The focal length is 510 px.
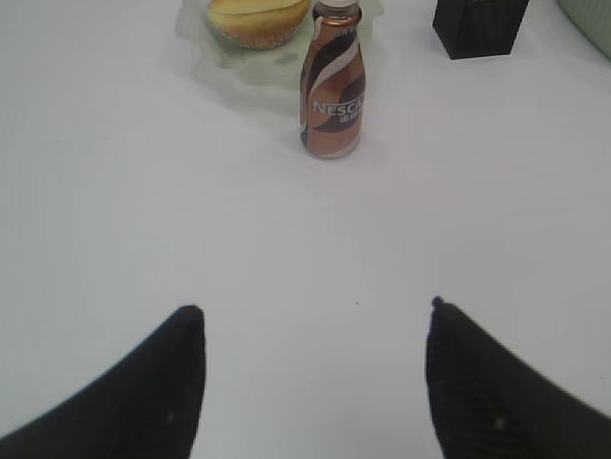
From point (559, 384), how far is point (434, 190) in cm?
18.3

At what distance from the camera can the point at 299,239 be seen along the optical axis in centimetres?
42.7

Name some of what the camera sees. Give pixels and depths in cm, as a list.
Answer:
- bottle (333, 84): 41.3 cm

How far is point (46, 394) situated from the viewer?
1.158 ft

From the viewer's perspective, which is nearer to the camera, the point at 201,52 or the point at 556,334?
the point at 556,334

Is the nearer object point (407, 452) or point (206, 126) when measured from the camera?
point (407, 452)

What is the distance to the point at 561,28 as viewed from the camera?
611 mm

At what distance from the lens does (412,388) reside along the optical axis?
354mm

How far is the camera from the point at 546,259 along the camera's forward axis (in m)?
0.416

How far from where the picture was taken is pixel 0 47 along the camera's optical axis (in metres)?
0.588

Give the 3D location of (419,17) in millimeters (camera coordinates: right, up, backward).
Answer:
(142, 264, -626)

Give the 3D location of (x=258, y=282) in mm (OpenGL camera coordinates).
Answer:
(-37, -42, -403)

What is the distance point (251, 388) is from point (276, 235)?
0.129 meters

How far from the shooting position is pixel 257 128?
1.664ft

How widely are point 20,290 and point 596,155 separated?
1.698ft

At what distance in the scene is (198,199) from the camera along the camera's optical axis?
0.453 meters

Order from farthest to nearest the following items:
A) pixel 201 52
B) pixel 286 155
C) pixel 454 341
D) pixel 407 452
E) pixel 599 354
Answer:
pixel 201 52 > pixel 286 155 > pixel 599 354 > pixel 407 452 > pixel 454 341

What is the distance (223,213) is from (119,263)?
9.3 centimetres
